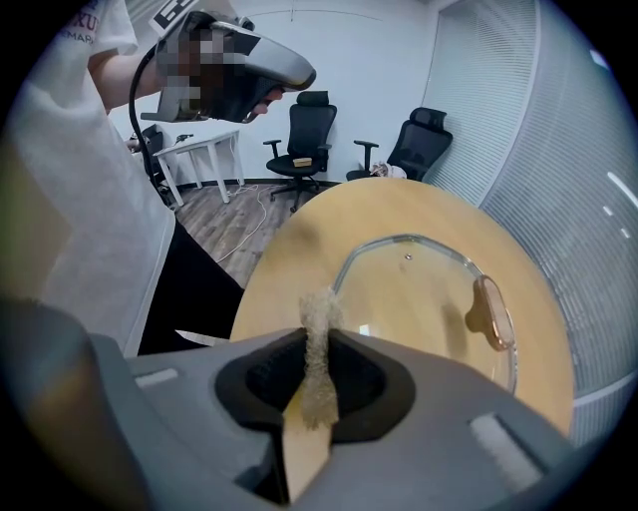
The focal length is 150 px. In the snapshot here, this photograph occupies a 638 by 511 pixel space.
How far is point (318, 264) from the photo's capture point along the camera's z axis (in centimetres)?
18.5

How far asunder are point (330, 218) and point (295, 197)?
1.552 metres

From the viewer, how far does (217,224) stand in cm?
131.0

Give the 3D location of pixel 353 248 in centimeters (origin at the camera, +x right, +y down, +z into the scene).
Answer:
(4.7, -0.8, 21.0)

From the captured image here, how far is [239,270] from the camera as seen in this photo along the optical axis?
99.8cm

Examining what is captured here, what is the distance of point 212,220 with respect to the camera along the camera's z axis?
134.7 cm

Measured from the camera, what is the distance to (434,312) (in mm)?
151

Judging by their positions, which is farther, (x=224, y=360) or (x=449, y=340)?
(x=449, y=340)

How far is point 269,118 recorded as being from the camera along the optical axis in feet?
4.320

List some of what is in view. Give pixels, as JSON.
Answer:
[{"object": "white desk", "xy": [221, 172]}]

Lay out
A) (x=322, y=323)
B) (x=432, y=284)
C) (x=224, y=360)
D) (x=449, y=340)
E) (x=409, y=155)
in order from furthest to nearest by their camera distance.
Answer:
1. (x=409, y=155)
2. (x=432, y=284)
3. (x=449, y=340)
4. (x=322, y=323)
5. (x=224, y=360)

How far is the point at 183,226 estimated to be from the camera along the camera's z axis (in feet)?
4.188

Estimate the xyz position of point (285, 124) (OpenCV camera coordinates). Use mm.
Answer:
(-385, -1451, 1365)

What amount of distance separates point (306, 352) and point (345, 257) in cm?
12.8

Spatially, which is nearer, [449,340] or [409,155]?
[449,340]

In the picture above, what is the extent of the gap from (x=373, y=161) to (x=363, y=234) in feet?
6.031

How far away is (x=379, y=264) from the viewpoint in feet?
0.631

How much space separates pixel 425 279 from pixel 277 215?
4.719 ft
